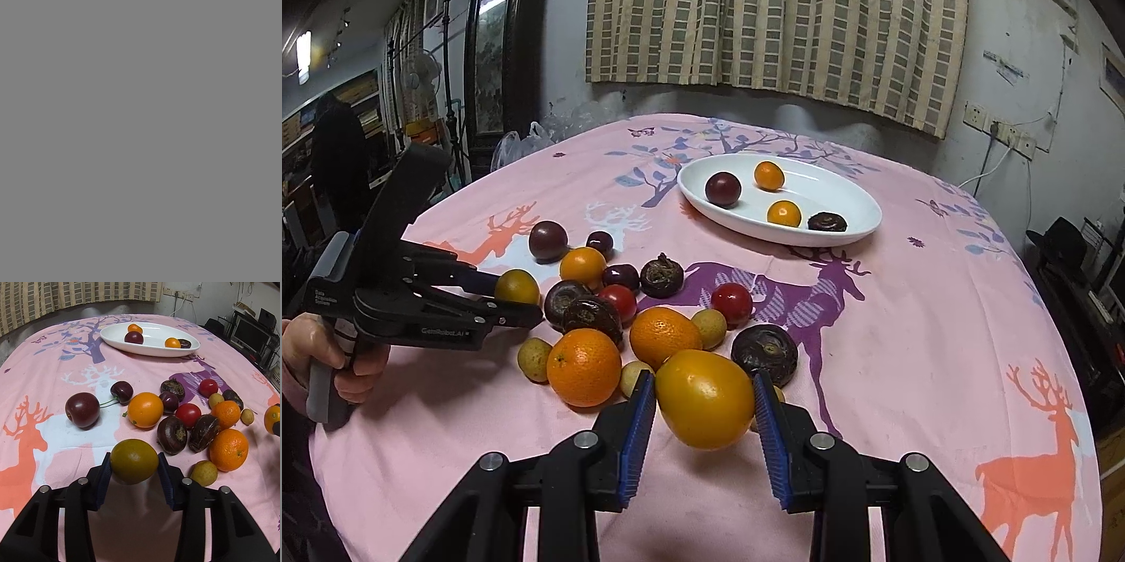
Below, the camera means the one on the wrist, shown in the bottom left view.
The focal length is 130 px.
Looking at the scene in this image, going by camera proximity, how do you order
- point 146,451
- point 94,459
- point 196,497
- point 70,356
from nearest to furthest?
point 196,497 → point 146,451 → point 94,459 → point 70,356

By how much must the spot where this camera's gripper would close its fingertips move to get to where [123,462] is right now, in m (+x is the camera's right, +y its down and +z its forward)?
(-0.006, -0.007, -0.036)

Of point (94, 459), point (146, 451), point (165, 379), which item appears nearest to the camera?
point (146, 451)

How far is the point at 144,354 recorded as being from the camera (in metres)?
0.227

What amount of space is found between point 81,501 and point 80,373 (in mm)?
204

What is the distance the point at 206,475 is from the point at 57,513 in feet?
0.394

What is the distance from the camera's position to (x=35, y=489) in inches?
3.57

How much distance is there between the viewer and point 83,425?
0.435ft

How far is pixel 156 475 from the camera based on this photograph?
118 mm

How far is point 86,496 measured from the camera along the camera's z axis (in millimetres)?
65

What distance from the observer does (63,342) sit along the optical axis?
11.31 inches

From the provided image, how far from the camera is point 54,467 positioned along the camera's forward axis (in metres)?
0.110

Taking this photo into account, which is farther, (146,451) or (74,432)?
(74,432)

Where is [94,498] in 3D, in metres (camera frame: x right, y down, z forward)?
(-0.026, 0.044, 0.065)

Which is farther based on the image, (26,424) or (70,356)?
(70,356)

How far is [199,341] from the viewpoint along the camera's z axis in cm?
38.1

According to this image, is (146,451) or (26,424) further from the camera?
(26,424)

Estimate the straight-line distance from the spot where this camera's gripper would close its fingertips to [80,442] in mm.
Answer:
59

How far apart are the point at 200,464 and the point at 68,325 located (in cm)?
64.7

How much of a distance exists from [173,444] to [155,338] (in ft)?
1.070

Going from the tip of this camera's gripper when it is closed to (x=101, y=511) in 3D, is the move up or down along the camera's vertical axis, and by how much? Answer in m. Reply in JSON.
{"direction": "down", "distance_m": 0.042}

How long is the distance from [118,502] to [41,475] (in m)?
0.085

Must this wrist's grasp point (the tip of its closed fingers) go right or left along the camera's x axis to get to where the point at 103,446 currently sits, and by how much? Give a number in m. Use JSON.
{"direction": "left", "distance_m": 0.032}

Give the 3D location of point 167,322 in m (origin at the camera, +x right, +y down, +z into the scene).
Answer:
(0.139, -0.481, 0.501)

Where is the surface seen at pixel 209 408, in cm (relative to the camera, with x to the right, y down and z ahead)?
(10.6, -2.1, 18.2)

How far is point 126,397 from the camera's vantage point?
0.521 feet

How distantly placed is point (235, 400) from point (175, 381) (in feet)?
0.344
